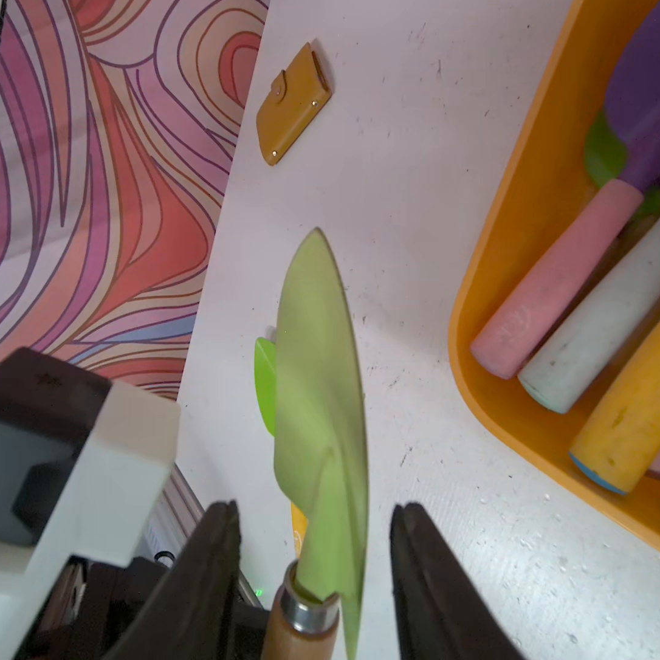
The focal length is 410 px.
(1) Depth estimate for the orange tub at x=535, y=183, please.
Solution: 0.221m
(2) Where does the orange tub at x=535, y=183 lie vertically with respect to the gripper's line of approach, according to the wrist camera?
Solution: 0.039m up
(3) Whether the orange tub at x=535, y=183 is to the gripper's right. (Y/N)
Solution: Y
